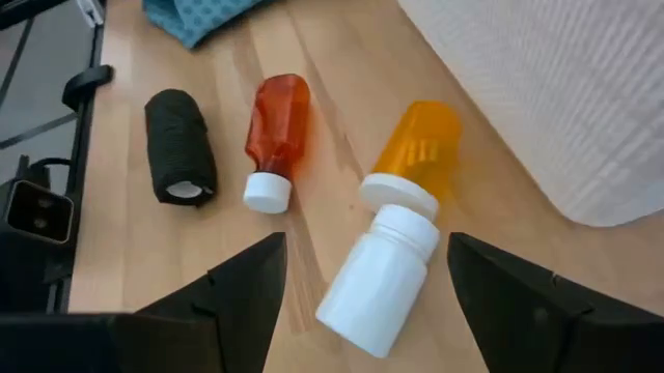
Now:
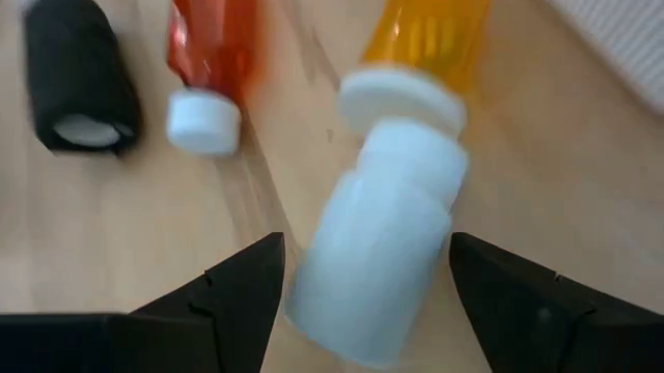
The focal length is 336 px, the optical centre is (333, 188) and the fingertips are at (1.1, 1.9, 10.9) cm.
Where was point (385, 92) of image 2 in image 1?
[391, 189]
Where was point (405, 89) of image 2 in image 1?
[402, 189]
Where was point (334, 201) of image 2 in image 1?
[355, 250]
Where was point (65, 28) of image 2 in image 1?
[180, 121]
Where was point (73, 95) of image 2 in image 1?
[183, 167]
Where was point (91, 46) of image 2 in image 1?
[194, 133]
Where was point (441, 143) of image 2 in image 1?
[421, 223]
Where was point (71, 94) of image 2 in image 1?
[181, 166]
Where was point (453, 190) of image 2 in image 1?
[430, 253]
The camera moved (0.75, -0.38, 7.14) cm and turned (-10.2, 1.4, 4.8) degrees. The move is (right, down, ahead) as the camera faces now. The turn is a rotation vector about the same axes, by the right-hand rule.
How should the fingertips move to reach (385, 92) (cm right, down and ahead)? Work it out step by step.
Match in image 1: (391, 189)
Lens distortion: small
Corrected for the turn = (391, 189) rotated by (10.2, -1.4, -4.8) degrees = (381, 124)
Parallax in y = 124 - 92 = 32 px
Pixels from centre = 124 - 188 = -64 px
Depth = (focal length * move down - pixels from centre * move ahead) / parallax = (336 * (-0.38) - (-64) * 7.14) / 32 = (-127.68 - (-456.96)) / 32 = 329.28 / 32 = 10.3 cm
Right of the camera = (x - centre x) * depth / focal length = (385 - 333) * 10.3 / 336 = 1.6 cm
Down from the camera = (y - centre y) * depth / focal length = (92 - 188) * 10.3 / 336 = -2.9 cm
From the fingertips = (right, down, depth) - fingertips = (1.6, -2.9, 10.3) - (1.1, 1.9, 10.9) = (0.5, -4.8, -0.6) cm
Between the fingers? no
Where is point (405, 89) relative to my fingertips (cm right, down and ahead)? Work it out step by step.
Match in image 1: (402, 189)
Lens distortion: small
Corrected for the turn = (402, 189) rotated by (10.2, -1.4, -4.8) degrees = (392, 123)
Parallax in y = 123 - 89 = 34 px
Pixels from centre = 123 - 188 = -65 px
Depth = (focal length * move down - pixels from centre * move ahead) / parallax = (336 * (-0.38) - (-65) * 7.14) / 34 = (-127.68 - (-464.1)) / 34 = 336.42 / 34 = 9.9 cm
Right of the camera = (x - centre x) * depth / focal length = (405 - 333) * 9.9 / 336 = 2.1 cm
Down from the camera = (y - centre y) * depth / focal length = (89 - 188) * 9.9 / 336 = -2.9 cm
From the fingertips = (right, down, depth) - fingertips = (2.1, -2.9, 9.9) - (1.1, 1.9, 10.9) = (1.0, -4.8, -1.0) cm
Between the fingers? no
